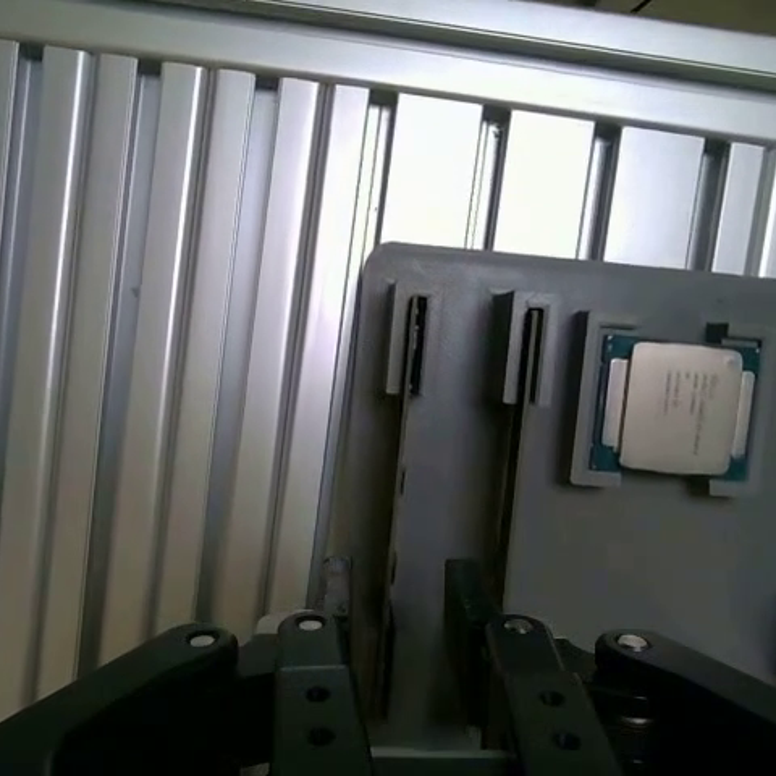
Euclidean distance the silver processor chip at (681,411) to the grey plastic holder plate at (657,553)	53mm
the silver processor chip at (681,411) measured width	39mm
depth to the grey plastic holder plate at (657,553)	222mm
